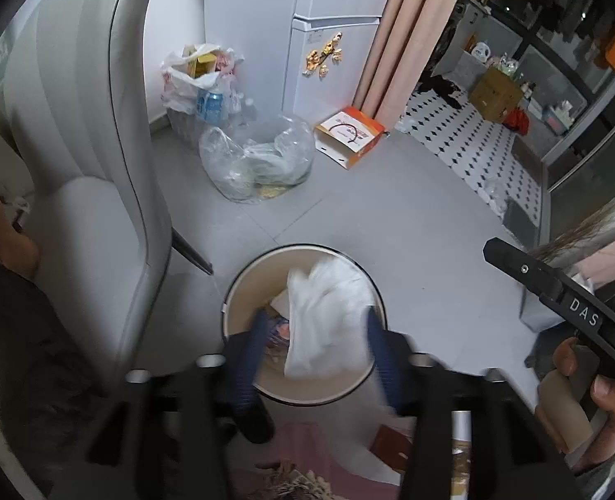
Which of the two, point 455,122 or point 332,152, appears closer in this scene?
point 332,152

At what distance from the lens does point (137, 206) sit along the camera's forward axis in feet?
0.843

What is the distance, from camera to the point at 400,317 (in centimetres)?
79.9

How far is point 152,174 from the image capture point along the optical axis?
255 mm

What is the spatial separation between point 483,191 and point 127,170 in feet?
4.919

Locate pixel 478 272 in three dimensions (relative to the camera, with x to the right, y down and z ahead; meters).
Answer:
(0.741, 0.097, 0.916)

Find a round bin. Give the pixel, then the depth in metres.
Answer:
[242,290], 0.377 metres

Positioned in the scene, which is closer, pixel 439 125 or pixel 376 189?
pixel 376 189

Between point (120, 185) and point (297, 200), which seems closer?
point (120, 185)

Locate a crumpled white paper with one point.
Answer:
[328, 315]

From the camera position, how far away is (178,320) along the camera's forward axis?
0.693m

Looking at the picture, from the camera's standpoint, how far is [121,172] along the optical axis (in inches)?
8.38

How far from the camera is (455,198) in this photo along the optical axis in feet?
3.478

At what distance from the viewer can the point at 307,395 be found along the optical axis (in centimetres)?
32.6

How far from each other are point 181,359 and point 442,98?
7.388 ft

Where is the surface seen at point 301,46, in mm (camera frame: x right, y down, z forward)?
(-23, -572, 545)

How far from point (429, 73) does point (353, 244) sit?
59.48 inches

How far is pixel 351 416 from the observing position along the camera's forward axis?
2.144 feet

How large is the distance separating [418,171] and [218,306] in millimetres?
1029
